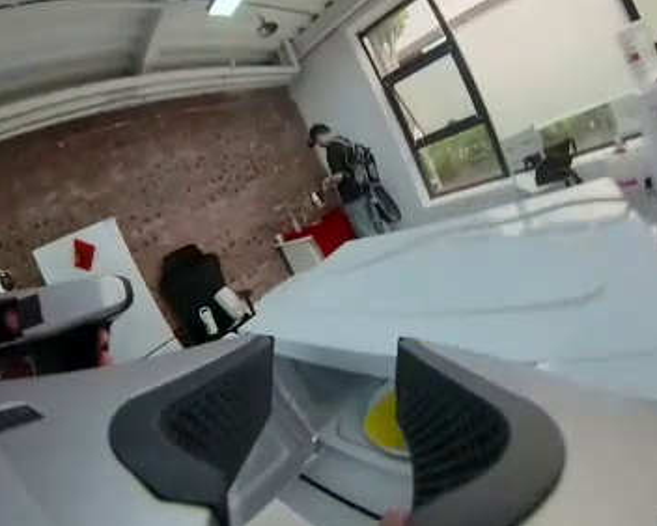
Pixel column 471, row 34 appears at a camera distance of 199 cm.
Pixel column 308, row 226 appears at a camera distance of 309 cm.
Pixel column 239, row 299 appears at a camera distance of 238 cm.
Pixel column 439, row 249 appears at a camera distance of 31 cm.
Pixel column 467, row 140 appears at a camera distance of 264 cm.
Pixel column 525, row 23 appears at a camera distance of 164 cm.
